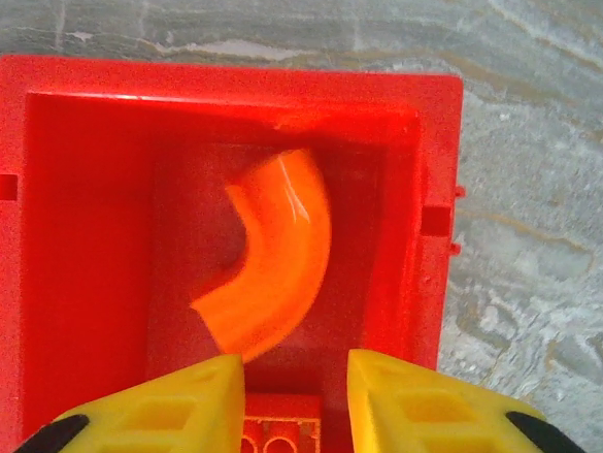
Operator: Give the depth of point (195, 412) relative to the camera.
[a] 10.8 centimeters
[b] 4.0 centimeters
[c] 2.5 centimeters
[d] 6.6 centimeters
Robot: d
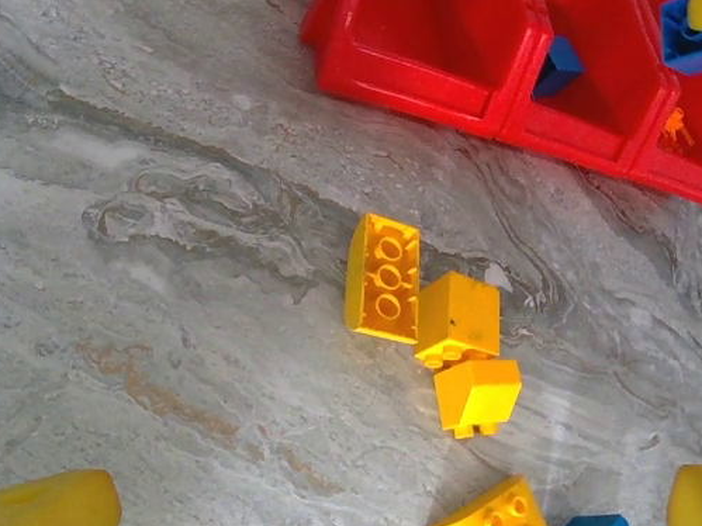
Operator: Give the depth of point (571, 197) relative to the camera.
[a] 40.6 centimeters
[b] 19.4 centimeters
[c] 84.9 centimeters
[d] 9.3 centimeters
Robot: a
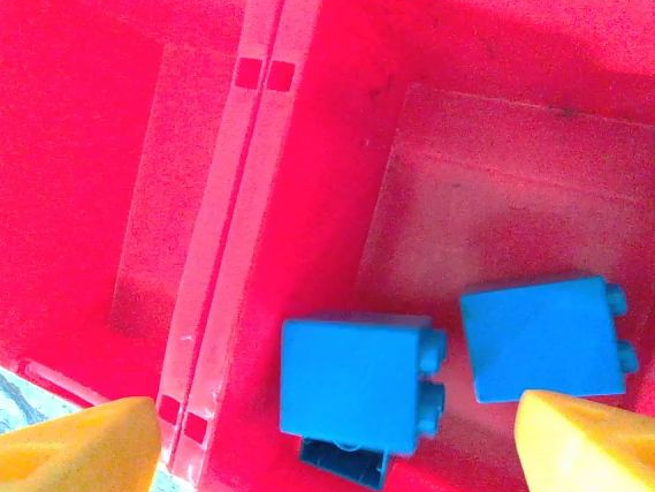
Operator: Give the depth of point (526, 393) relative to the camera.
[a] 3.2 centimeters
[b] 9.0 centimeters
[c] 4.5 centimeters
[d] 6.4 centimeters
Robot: b
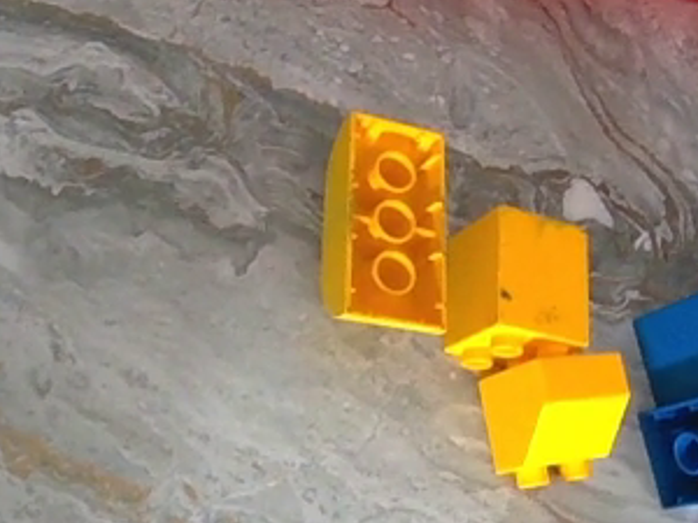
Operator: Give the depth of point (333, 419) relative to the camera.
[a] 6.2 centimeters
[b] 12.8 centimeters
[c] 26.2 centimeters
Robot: c
